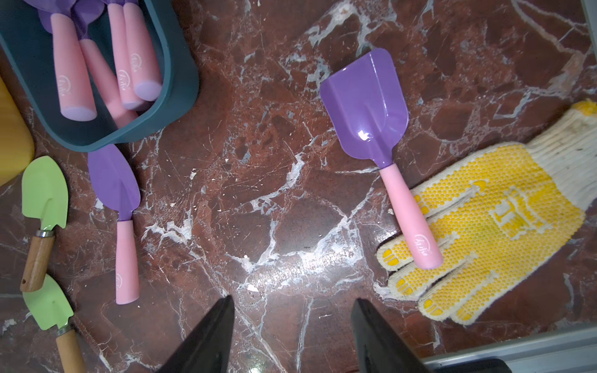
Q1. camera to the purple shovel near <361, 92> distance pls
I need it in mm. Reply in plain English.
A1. Close to 204 millimetres.

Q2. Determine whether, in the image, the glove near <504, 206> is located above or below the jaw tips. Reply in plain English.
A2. The glove near <504, 206> appears above the jaw tips in the image.

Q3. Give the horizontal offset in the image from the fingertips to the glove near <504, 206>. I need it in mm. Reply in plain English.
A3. Roughly 204 millimetres right.

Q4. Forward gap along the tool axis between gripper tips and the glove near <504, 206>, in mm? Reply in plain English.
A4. The glove near <504, 206>: 112 millimetres.

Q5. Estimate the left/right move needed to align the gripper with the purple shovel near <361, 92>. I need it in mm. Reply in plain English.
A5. 66 millimetres right to line up with the purple shovel near <361, 92>.

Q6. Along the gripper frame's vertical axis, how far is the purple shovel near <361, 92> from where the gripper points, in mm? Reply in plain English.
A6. That's 74 millimetres up, gripper frame.

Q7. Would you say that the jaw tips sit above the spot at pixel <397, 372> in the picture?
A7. Yes.

